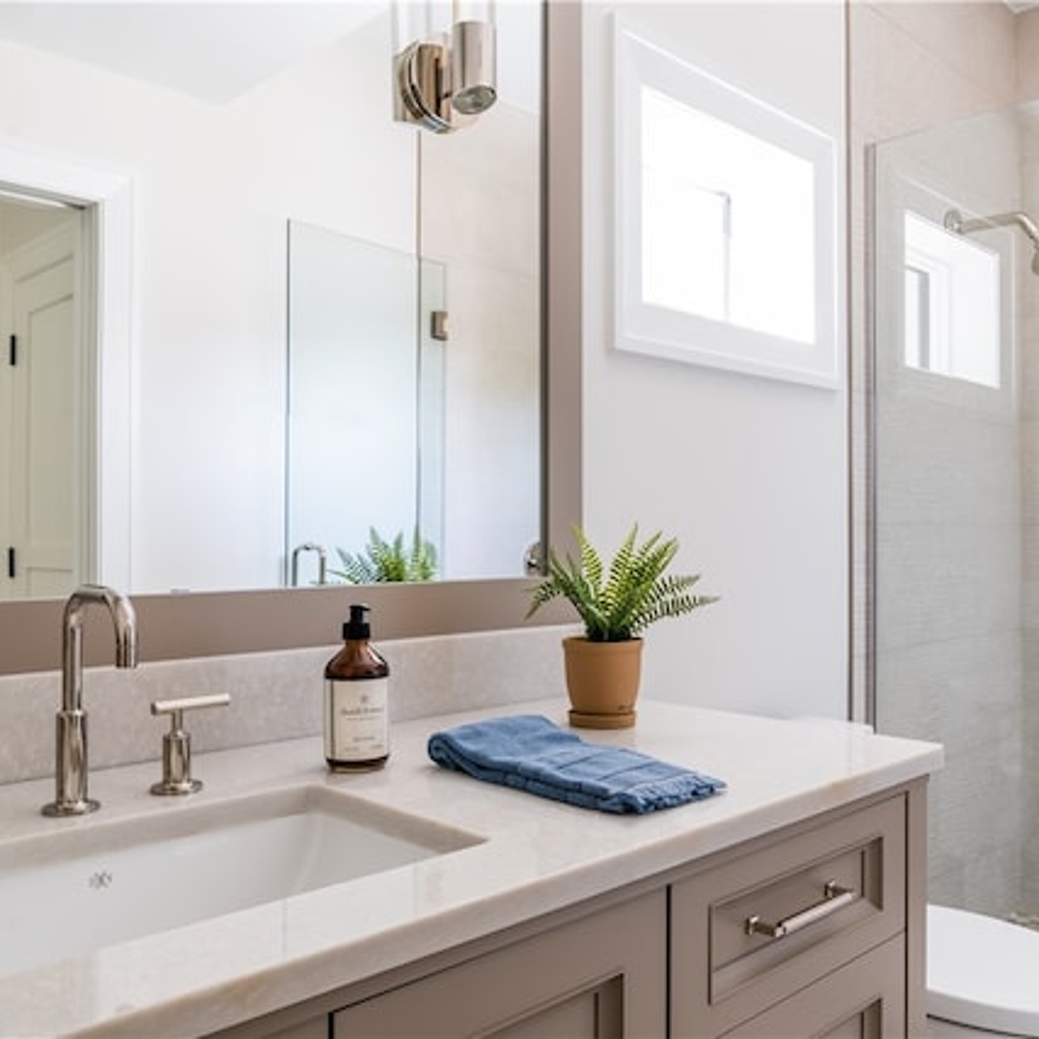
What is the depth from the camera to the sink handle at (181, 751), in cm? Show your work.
Edges: (188, 697), (188, 796)
Physical span parallel to the image plane ≈ 9.2 cm
Span in pixels = 796 - 697 = 99 px
Focal length ≈ 1030 px
Depth = focal length * physical span / span in pixels = 1030 * 9.2 / 99 = 95.7 cm
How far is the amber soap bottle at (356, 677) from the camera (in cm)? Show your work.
Edges: (356, 604), (356, 770)
Physical span parallel to the image plane ≈ 16.6 cm
Span in pixels = 770 - 604 = 166 px
Depth = focal length * physical span / span in pixels = 1030 * 16.6 / 166 = 103.0 cm
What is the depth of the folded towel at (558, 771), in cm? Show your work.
Edges: (440, 732), (700, 801)
Physical span parallel to the image plane ≈ 25.3 cm
Span in pixels = sqrt((700 - 440)^2 + (801 - 732)^2) = 269 px
Depth = focal length * physical span / span in pixels = 1030 * 25.3 / 269 = 96.9 cm
